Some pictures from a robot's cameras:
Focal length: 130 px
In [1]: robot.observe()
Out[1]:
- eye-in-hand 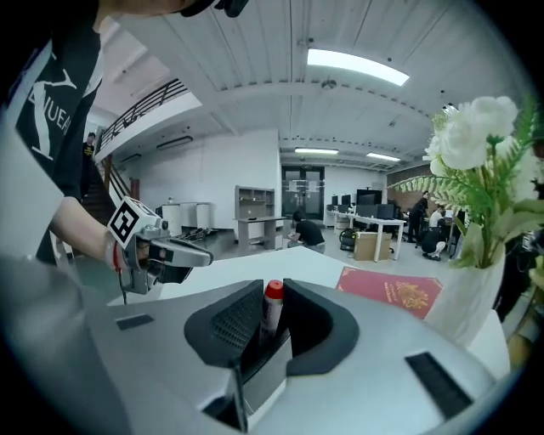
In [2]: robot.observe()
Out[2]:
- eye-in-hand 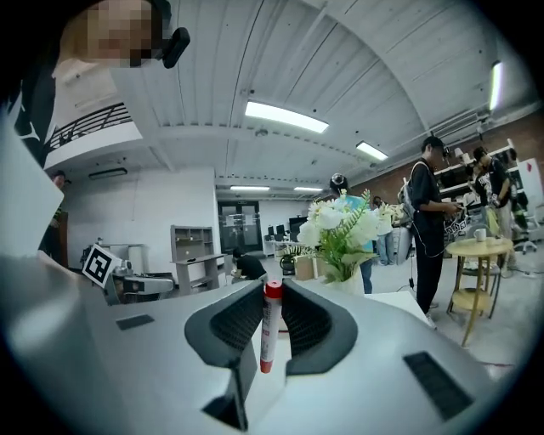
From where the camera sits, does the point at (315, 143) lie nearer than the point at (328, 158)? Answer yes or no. Yes
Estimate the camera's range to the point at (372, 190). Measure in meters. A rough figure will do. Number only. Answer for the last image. 3.6
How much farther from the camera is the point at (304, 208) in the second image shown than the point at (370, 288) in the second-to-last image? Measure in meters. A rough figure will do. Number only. 5.1
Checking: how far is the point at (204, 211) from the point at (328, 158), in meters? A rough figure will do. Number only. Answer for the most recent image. 3.5
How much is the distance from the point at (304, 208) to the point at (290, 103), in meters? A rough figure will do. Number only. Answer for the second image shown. 4.1
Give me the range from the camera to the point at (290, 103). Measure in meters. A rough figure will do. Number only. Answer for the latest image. 1.6
